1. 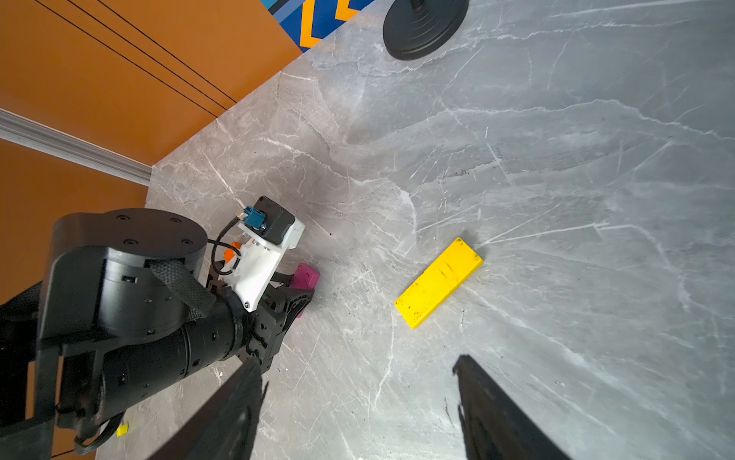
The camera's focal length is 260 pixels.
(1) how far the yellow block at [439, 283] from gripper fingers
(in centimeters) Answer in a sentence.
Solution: The yellow block at [439, 283] is located 16.8 cm from the end effector's fingertips.
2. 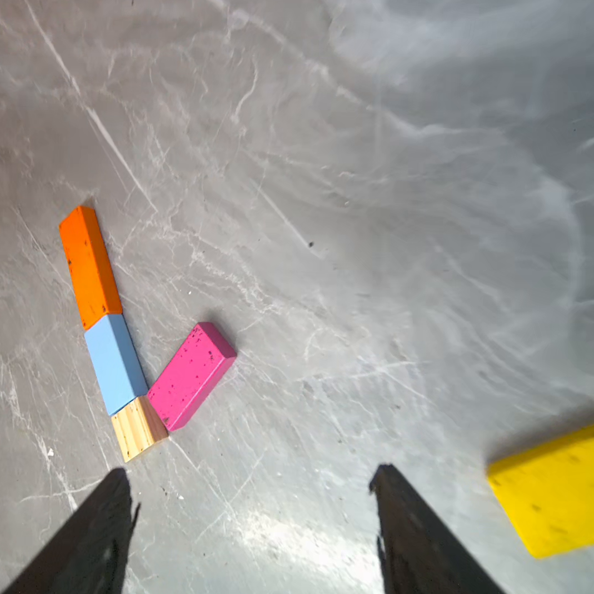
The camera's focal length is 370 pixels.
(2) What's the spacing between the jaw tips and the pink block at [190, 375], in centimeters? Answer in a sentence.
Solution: From the fingertips, the distance to the pink block at [190, 375] comes to 13.7 cm.
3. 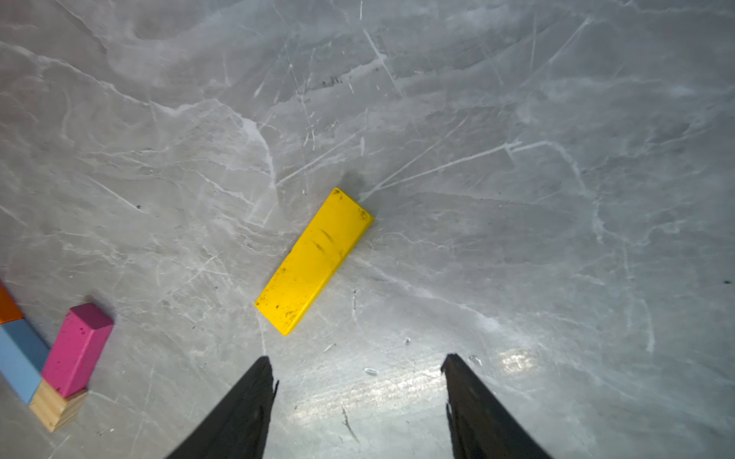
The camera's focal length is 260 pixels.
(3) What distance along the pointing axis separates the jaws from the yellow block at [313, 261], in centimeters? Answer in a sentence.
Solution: Only counting the approach direction, the yellow block at [313, 261] is forward of the fingertip plane by 7.1 cm.
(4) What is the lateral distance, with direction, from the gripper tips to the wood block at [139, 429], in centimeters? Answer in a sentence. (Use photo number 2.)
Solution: To line the gripper up with the wood block at [139, 429], it needs to move 7.7 cm to the left.
